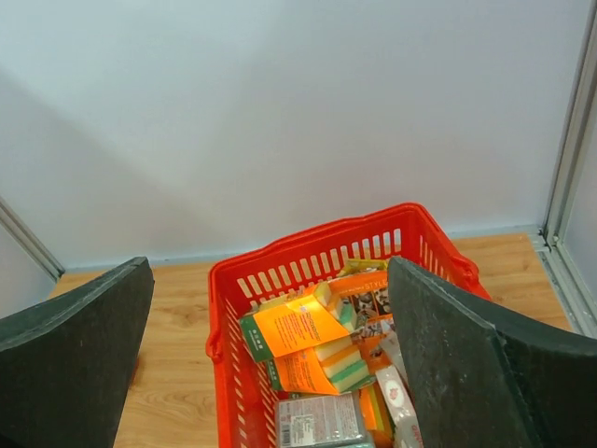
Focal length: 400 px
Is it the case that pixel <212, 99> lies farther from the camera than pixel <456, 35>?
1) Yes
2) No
1) Yes
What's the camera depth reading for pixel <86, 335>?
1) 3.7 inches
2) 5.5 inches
1) 3.7 inches
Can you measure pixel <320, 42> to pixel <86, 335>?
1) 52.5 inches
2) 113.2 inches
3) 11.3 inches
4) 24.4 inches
4) 24.4 inches
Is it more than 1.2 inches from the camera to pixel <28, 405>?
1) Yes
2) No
1) Yes
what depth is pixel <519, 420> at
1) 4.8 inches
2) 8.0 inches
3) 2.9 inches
3) 2.9 inches
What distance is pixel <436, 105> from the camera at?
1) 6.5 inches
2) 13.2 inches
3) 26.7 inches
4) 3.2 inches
3) 26.7 inches
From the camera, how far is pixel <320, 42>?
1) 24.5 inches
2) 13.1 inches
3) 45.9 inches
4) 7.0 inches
1) 24.5 inches
